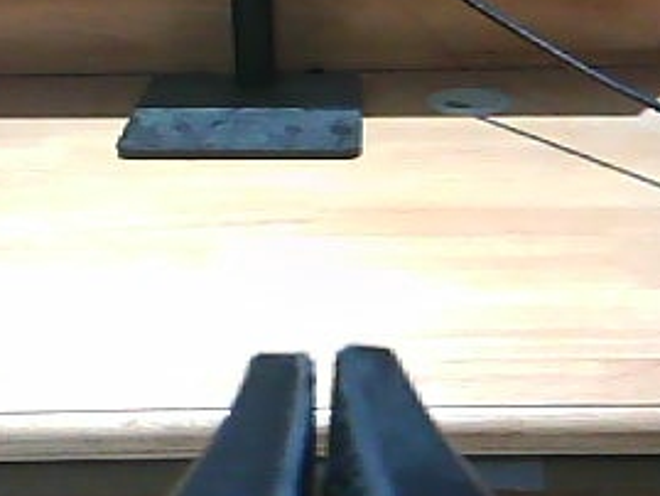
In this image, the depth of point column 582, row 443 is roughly 55.1 cm.
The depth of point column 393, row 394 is 10.8 cm.
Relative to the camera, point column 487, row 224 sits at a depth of 72.5 cm.
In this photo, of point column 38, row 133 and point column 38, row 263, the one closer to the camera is point column 38, row 263.
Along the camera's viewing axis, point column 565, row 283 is 65.7 cm out.
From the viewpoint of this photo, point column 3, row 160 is 82.5 cm away.
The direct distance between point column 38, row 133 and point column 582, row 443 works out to 48.1 cm.
